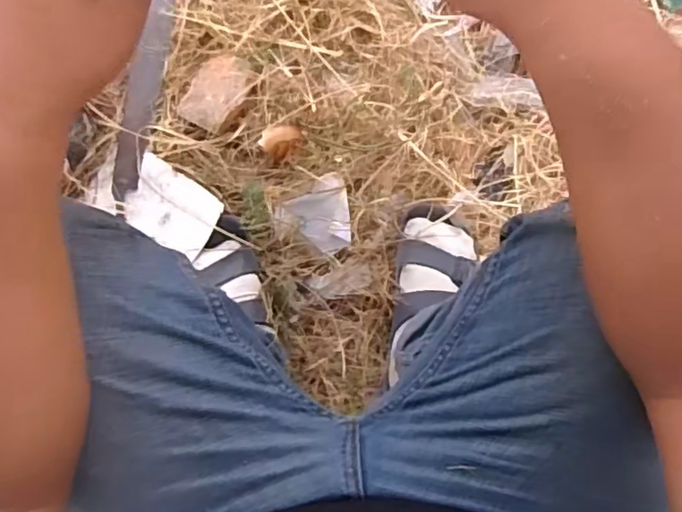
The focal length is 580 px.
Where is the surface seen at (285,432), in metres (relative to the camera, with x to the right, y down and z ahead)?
(-0.038, 0.122, 0.401)

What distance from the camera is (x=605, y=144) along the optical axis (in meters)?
0.285

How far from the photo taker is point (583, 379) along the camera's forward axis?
346mm

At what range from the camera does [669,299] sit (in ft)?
0.914

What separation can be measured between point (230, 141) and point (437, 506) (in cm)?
50.6

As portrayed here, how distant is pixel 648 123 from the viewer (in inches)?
10.74

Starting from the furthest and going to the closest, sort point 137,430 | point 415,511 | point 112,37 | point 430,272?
point 430,272 > point 415,511 > point 137,430 > point 112,37

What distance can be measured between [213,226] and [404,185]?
0.803 ft

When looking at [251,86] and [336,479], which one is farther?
[251,86]

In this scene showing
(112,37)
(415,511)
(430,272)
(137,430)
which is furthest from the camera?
(430,272)

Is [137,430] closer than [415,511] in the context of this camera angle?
Yes

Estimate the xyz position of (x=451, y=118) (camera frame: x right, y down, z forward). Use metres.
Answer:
(0.139, -0.173, 0.732)

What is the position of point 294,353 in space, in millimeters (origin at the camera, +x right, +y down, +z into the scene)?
(-60, 124, 743)

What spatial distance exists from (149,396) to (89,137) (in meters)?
0.462

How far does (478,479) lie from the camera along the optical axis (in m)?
0.383

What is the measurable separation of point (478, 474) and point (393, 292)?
355mm

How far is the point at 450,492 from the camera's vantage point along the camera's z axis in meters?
0.387

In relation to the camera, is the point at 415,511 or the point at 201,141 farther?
the point at 201,141

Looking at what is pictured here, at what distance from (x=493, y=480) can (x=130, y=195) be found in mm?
565

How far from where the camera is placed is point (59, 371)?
294 millimetres

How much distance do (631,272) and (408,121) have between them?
0.478 metres

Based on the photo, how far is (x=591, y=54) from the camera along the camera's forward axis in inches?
11.05

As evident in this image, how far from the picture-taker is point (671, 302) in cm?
27.8
